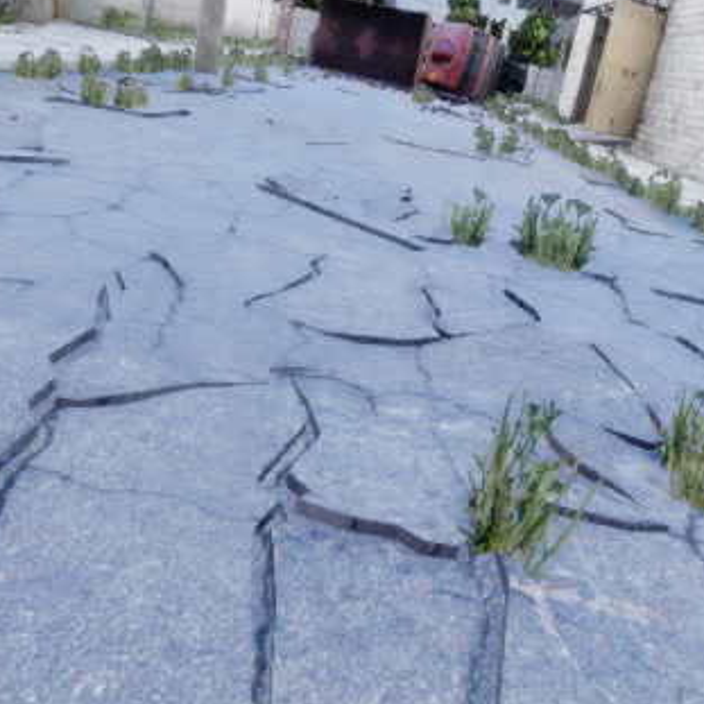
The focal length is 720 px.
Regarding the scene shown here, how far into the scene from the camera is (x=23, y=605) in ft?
5.19

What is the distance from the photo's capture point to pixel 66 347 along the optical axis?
8.39 feet

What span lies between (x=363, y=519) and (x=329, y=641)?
36 centimetres

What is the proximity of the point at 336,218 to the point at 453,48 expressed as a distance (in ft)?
92.3

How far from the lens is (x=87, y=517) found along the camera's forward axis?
1.84m

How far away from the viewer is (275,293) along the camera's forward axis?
137 inches

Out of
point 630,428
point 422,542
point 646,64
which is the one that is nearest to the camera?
point 422,542

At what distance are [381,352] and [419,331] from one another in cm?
28

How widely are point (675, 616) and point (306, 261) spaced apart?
2675 millimetres

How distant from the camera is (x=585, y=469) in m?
2.42

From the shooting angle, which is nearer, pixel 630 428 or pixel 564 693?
pixel 564 693

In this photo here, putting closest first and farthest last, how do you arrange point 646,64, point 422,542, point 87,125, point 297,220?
point 422,542, point 297,220, point 87,125, point 646,64

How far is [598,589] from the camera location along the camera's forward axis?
6.26 ft

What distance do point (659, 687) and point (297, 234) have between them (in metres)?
3.40

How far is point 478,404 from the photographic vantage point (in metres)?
2.82

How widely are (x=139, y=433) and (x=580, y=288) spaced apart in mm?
3357

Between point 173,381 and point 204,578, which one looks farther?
point 173,381

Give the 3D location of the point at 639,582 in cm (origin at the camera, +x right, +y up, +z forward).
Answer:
(79, -61, 197)

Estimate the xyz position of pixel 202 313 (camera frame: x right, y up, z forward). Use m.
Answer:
(-0.57, 0.17, 2.99)

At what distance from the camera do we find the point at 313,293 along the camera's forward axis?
3552 millimetres

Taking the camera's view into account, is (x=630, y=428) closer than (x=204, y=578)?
No

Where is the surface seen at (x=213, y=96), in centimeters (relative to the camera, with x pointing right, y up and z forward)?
(-216, 414, 1154)

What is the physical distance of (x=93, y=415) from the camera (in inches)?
88.4
